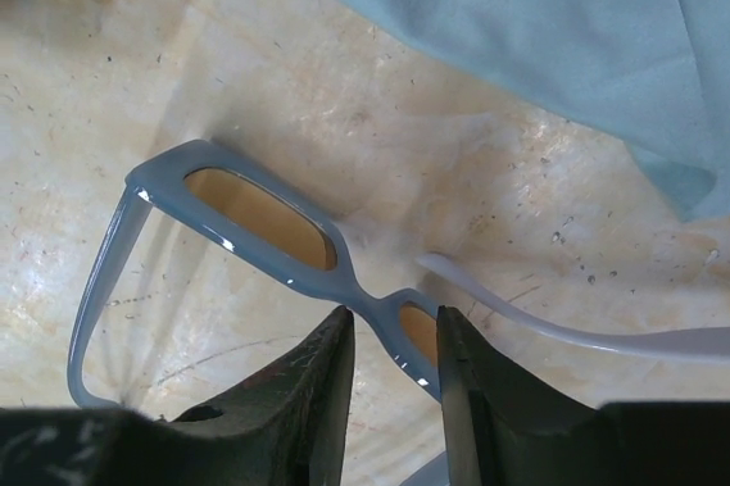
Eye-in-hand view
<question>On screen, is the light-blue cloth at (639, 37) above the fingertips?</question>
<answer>Yes.</answer>
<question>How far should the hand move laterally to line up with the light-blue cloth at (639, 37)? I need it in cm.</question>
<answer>For the light-blue cloth at (639, 37): 6.5 cm to the right.</answer>
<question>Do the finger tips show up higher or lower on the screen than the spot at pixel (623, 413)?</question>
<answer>The finger tips are higher in the image.</answer>
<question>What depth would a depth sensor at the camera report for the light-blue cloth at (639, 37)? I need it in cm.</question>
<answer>It's roughly 13.3 cm from the lens.</answer>
